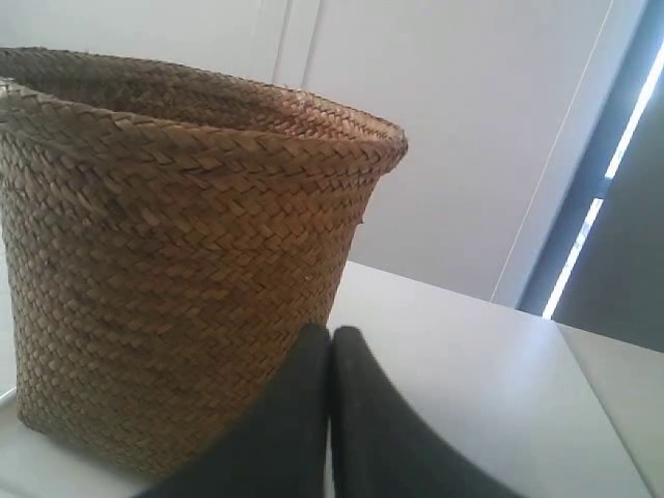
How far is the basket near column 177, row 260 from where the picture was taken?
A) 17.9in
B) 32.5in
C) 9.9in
C) 9.9in
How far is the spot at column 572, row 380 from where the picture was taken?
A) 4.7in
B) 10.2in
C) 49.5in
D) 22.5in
D) 22.5in
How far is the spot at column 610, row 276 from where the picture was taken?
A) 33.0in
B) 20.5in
A) 33.0in
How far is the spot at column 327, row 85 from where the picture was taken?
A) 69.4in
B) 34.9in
B) 34.9in
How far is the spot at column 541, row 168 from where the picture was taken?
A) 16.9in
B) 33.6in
B) 33.6in
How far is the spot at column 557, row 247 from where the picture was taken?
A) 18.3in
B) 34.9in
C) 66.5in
B) 34.9in
